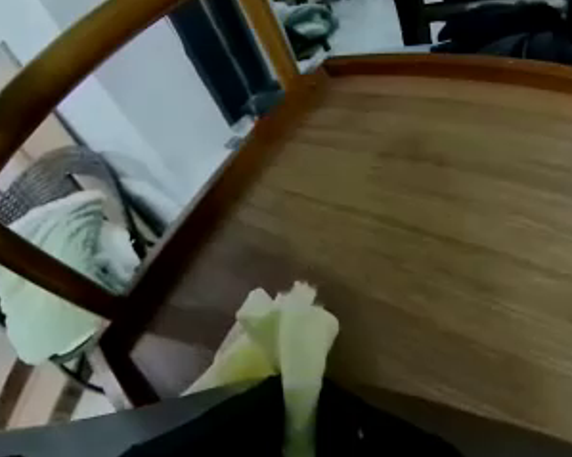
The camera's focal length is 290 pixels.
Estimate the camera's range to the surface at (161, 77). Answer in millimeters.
638 mm.
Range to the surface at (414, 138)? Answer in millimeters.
163 mm.
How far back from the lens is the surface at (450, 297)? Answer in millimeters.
106 mm.
